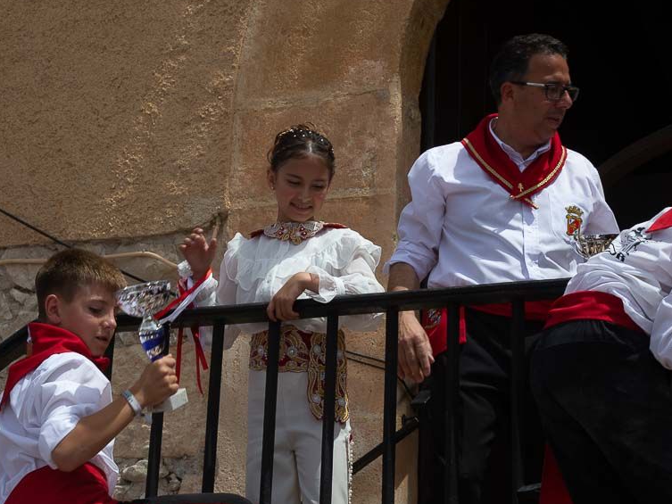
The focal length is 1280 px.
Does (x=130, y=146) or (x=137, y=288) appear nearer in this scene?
(x=137, y=288)

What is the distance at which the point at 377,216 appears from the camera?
14.9 ft

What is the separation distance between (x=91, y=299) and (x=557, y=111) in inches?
54.6

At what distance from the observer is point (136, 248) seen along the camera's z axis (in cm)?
490

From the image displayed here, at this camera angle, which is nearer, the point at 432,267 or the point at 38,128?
the point at 432,267

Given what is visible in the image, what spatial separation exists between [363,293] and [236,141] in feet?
5.70

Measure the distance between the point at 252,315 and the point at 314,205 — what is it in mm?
486

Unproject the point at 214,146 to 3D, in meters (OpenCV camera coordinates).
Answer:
(-0.46, -0.40, 4.85)

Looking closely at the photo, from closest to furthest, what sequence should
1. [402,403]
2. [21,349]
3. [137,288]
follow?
[137,288] → [21,349] → [402,403]

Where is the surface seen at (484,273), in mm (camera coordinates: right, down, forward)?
(393, 57, 3433)

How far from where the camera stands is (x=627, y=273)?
2.80 m

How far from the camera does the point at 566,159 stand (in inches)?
143

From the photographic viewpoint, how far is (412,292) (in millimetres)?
3040

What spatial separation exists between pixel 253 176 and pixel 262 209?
14 centimetres

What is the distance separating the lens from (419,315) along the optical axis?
4344mm

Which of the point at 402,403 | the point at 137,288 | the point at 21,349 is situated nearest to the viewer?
the point at 137,288

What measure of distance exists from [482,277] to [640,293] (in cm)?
70

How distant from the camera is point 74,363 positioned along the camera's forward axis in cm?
292

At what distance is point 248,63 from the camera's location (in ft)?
16.0

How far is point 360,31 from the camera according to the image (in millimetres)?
4797

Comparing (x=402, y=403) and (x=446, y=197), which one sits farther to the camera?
(x=402, y=403)

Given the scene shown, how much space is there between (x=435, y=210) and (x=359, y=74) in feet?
4.29

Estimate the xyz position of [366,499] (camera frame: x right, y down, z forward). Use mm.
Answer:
(102, 837, 4347)
